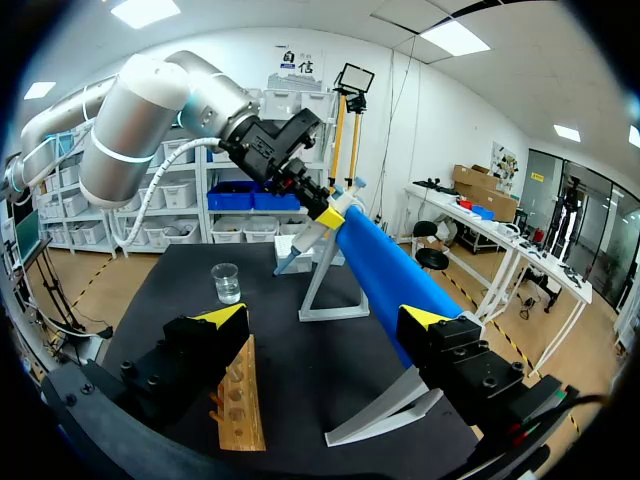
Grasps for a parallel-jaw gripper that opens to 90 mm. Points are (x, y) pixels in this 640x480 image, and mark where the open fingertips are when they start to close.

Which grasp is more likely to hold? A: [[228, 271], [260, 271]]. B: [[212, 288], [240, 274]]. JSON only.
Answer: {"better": "B", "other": "slips"}

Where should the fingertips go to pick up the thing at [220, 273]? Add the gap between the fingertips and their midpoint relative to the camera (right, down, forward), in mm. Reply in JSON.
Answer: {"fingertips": [[209, 283], [243, 277]], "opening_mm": 86, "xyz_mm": [-233, 113, 456]}

